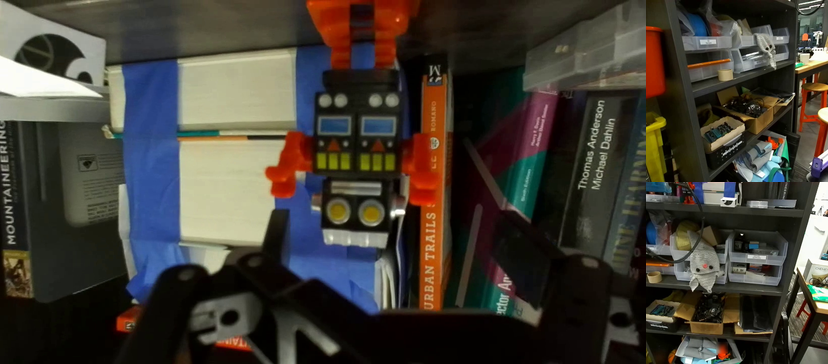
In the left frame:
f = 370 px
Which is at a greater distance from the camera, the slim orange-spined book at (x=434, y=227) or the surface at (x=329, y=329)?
slim orange-spined book at (x=434, y=227)

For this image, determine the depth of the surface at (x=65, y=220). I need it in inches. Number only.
16.7

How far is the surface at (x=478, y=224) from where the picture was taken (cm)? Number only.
30.7

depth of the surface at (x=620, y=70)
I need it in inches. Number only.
6.2

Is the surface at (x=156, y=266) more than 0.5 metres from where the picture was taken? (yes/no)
no

